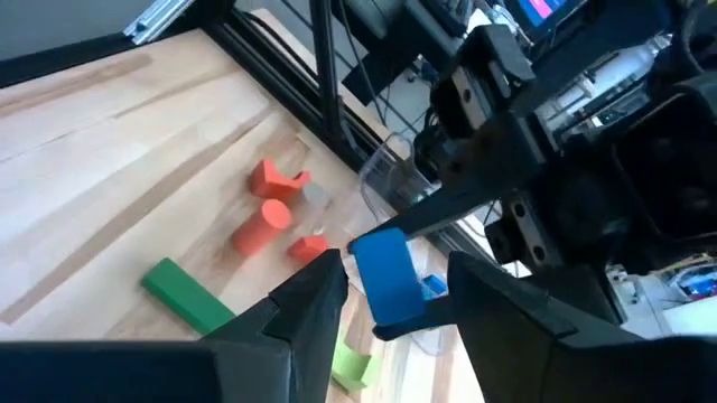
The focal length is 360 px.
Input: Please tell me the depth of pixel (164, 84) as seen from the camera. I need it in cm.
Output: 38.8 cm.
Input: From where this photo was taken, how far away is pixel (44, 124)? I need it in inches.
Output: 11.2 in.
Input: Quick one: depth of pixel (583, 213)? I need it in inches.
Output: 5.6 in.
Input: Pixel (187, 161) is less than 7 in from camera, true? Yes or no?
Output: No.
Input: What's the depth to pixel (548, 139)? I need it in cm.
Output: 14.6 cm.
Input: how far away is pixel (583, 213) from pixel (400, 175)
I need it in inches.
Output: 15.4 in.
